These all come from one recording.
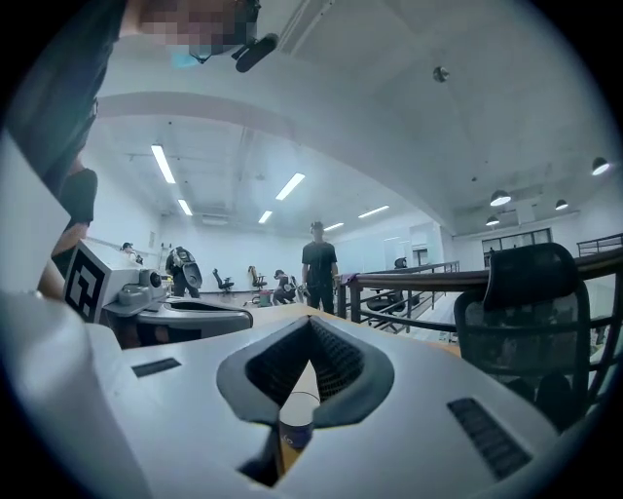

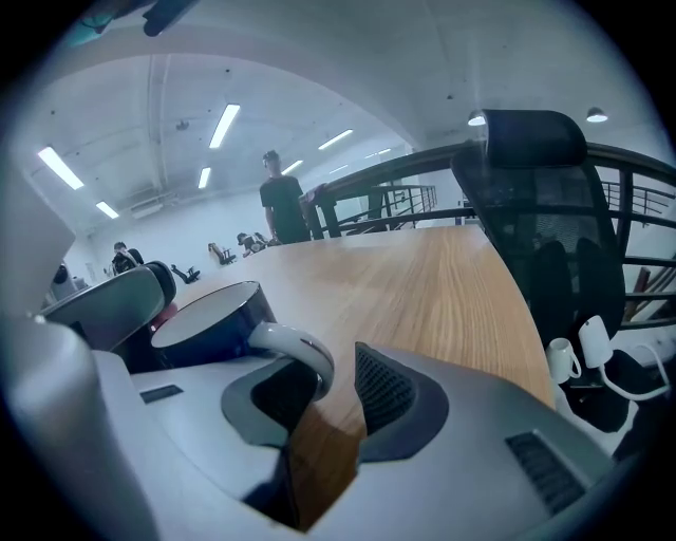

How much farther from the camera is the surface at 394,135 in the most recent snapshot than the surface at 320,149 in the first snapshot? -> 2.15 m
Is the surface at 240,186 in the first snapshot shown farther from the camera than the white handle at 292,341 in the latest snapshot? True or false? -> true
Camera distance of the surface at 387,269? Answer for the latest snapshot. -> around 0.28 m
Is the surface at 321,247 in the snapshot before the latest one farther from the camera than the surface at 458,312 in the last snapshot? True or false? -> true
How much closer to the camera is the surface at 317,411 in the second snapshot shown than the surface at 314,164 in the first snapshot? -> 3.00 m
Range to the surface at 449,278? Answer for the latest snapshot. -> around 0.20 m
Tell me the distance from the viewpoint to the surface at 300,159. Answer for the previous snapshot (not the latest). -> around 2.96 m
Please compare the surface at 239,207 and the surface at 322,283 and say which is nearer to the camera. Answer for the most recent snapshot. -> the surface at 322,283
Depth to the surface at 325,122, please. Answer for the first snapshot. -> around 1.09 m
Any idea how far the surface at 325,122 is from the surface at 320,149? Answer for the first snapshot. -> around 0.26 m
